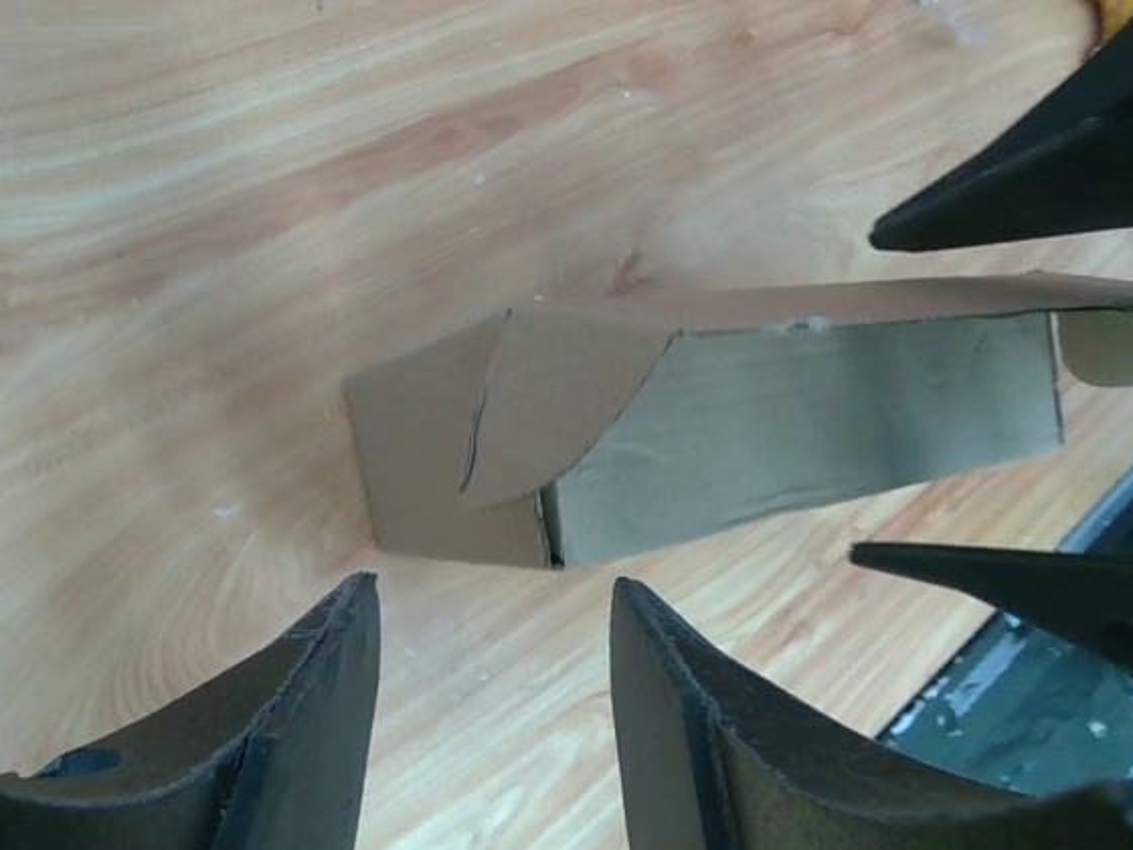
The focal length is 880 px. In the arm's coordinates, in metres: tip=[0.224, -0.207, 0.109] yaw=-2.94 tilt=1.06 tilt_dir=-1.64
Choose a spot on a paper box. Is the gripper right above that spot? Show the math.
Paper box: at (672, 440)
Where the gripper would land: (332, 590)
Gap right in the image ~ 0.044 m
Gap up in the image ~ 0.032 m
Image right, in the arm's axes = (cos(yaw), sin(yaw)) = (cos(-2.94), sin(-2.94)) = (-0.980, -0.200)
Image up, in the arm's axes = (-sin(yaw), cos(yaw)) = (0.200, -0.980)
Move = gap right * image right + gap up * image up = 0.044 * (-0.980, -0.200) + 0.032 * (0.200, -0.980) = (-0.037, -0.040) m
Goal = tip + move = (0.224, -0.207) + (-0.037, -0.040) = (0.187, -0.247) m
Length of the move = sqrt((-0.037)**2 + (-0.040)**2) = 0.054 m
Lined up (within 0.02 m)? 0.054 >= 0.02, so no
